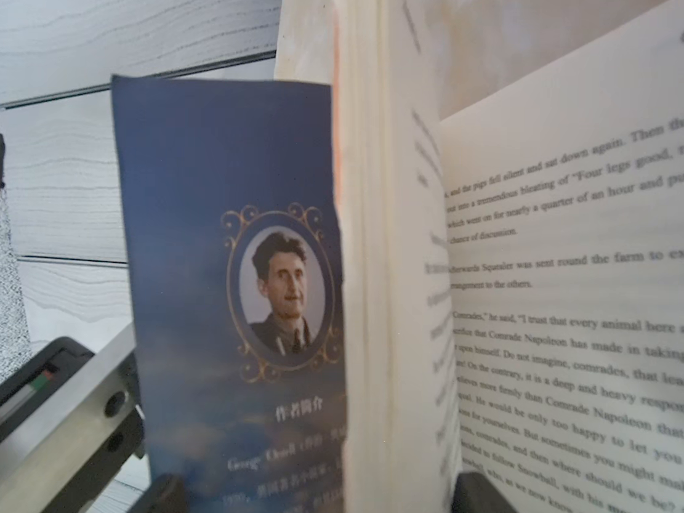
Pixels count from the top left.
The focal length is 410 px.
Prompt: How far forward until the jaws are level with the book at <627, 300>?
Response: approximately 1.4 in

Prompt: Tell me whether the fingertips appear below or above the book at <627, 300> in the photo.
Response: below

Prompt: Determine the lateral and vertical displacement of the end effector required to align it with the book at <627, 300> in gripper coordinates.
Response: right: 3.4 in / up: 0.8 in

